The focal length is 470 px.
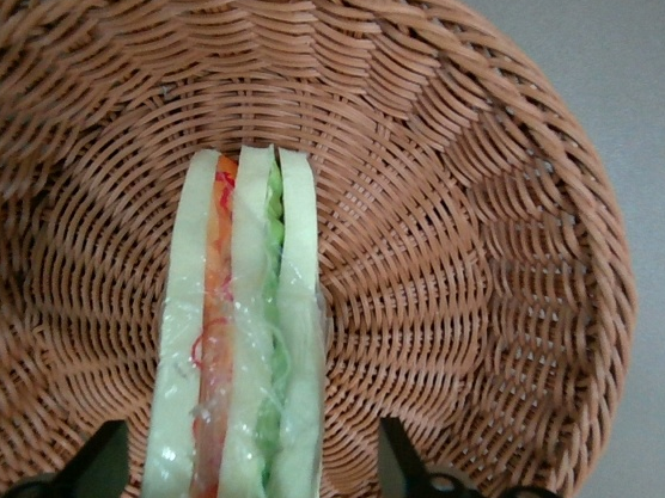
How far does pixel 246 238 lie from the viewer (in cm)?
15.5

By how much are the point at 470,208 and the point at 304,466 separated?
0.124 m

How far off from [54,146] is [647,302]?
278 millimetres

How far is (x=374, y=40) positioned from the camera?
6.13 inches

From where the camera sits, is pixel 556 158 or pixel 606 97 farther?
pixel 606 97

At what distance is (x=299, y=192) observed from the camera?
0.169 m

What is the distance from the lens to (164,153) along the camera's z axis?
19.3 centimetres

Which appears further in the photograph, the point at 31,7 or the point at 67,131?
the point at 67,131

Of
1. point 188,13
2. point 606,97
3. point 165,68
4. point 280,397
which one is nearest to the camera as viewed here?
point 280,397

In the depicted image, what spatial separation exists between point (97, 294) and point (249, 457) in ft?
0.410

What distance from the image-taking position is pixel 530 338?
199 millimetres

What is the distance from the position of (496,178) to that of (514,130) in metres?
0.026

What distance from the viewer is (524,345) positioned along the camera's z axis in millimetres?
203

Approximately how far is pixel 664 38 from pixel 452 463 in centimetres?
20.7

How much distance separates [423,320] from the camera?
0.212 m

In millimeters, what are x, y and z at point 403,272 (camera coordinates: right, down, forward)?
(31, 10, 204)

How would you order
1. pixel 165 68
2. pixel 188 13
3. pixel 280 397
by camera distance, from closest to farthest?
pixel 280 397, pixel 188 13, pixel 165 68

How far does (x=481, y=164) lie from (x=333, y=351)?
10.4 cm

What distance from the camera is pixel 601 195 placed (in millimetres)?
158

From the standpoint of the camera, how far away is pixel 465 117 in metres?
0.167

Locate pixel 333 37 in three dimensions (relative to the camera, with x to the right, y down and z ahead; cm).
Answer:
(0.0, -7.3, 15.9)

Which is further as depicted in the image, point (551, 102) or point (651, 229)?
point (651, 229)

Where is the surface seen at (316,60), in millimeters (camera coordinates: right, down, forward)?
(-6, -71, 173)
